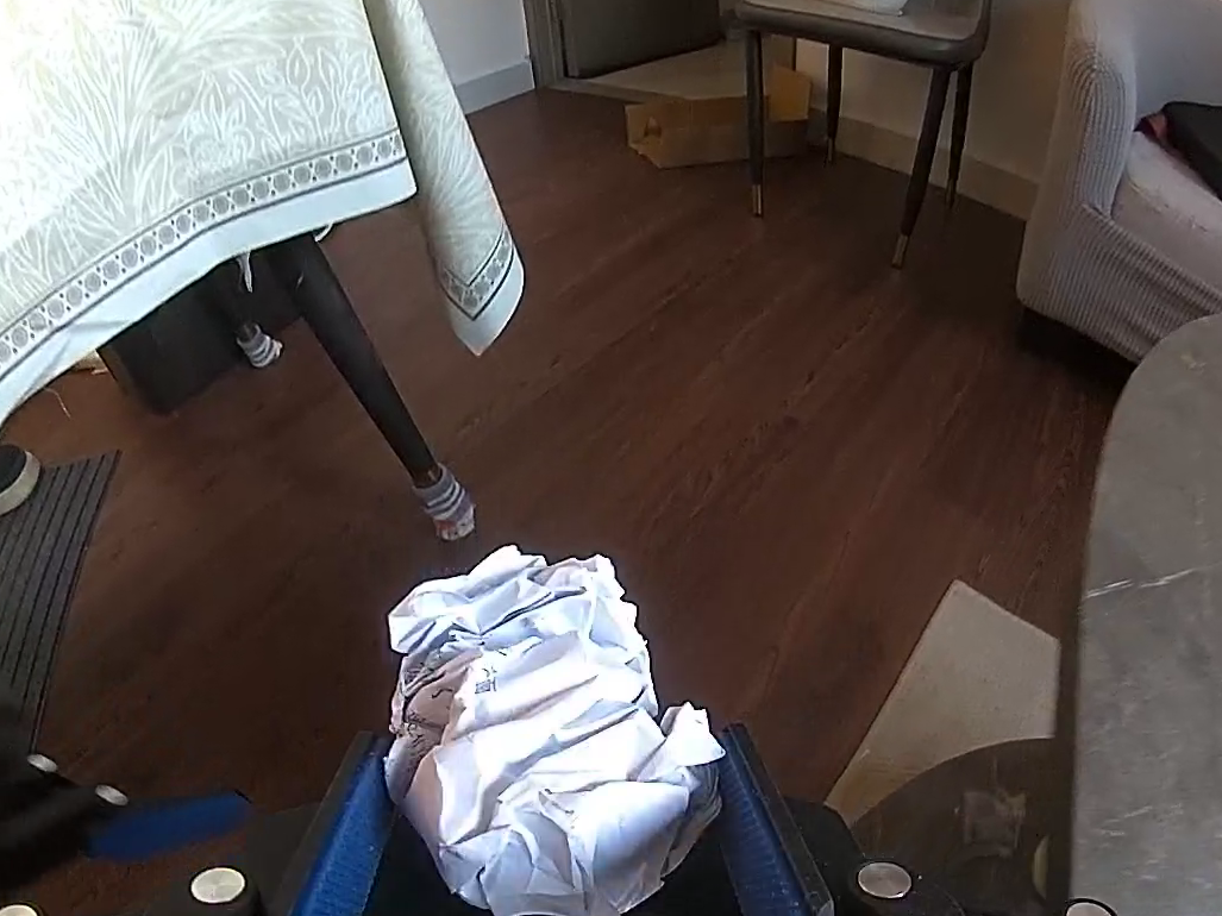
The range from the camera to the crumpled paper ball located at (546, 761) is 9.9 centimeters.
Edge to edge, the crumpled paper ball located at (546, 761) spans 4.2 centimeters.
